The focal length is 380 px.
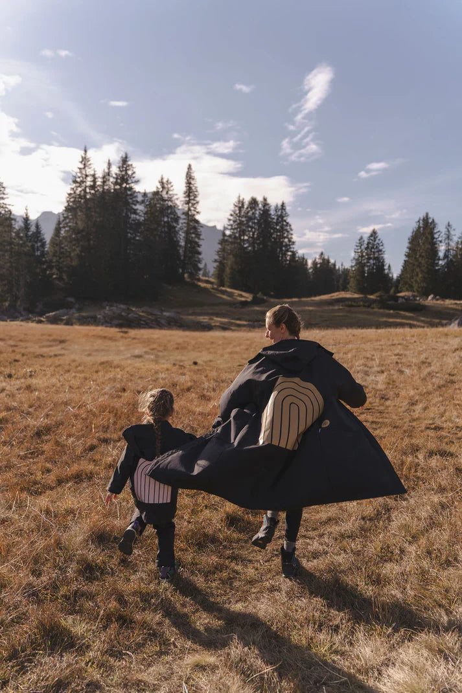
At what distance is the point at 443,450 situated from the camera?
20.4 ft

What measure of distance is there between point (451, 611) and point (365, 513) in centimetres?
164

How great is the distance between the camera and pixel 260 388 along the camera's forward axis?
3.19 metres

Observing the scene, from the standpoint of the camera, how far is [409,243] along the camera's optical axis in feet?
250

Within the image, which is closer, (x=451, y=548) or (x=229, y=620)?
(x=229, y=620)

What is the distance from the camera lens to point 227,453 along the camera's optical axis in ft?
9.84

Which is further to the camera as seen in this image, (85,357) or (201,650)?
(85,357)

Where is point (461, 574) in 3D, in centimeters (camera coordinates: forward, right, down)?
(332, 203, 201)

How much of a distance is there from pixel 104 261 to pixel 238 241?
2511 cm

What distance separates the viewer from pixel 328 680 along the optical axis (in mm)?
2494

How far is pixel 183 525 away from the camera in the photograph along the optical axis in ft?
14.7

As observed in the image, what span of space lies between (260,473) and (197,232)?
64954mm

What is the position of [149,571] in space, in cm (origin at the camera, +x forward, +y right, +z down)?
(368, -80, 221)

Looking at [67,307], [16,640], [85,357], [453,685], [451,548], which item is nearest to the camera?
[453,685]

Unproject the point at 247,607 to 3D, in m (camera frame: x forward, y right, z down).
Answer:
(3.28, 0.15, 2.28)

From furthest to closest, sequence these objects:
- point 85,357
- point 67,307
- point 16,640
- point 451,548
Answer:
point 67,307 > point 85,357 > point 451,548 > point 16,640

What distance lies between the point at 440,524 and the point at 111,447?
5.12m

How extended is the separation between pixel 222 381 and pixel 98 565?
7663 millimetres

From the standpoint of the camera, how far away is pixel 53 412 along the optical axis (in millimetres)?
8188

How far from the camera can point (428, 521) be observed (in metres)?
4.26

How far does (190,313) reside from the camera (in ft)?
140

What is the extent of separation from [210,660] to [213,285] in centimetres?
6276

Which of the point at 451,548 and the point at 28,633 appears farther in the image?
the point at 451,548
